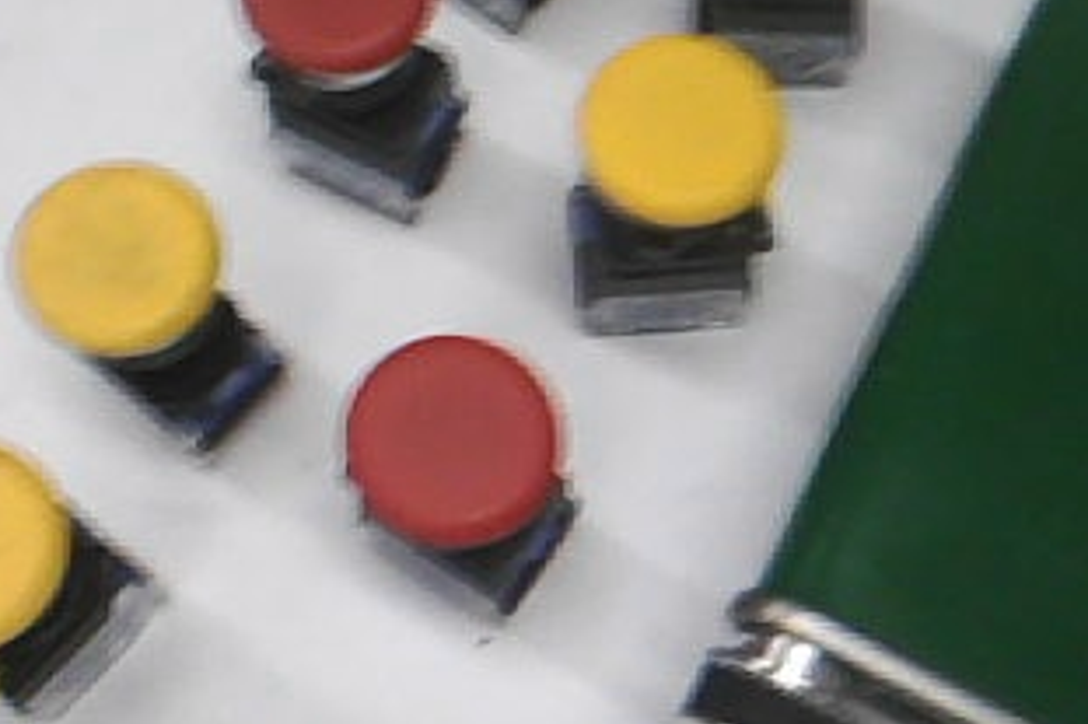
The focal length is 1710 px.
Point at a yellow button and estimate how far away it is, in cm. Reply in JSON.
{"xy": [680, 113], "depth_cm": 31.1}
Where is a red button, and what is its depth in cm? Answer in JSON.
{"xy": [456, 428], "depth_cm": 29.2}
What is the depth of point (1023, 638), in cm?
28.3
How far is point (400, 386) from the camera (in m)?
0.296
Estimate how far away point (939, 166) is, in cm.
38.7
